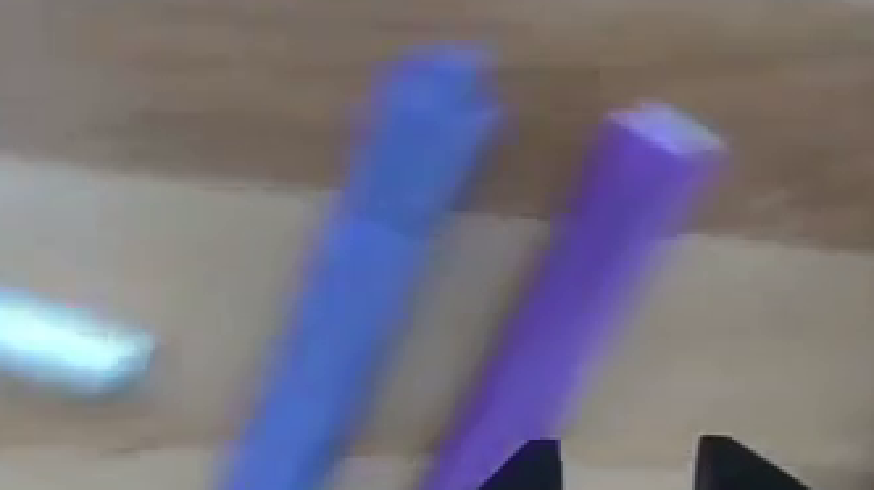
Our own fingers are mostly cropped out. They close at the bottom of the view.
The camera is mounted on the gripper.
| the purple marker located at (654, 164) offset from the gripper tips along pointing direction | 2.1in |
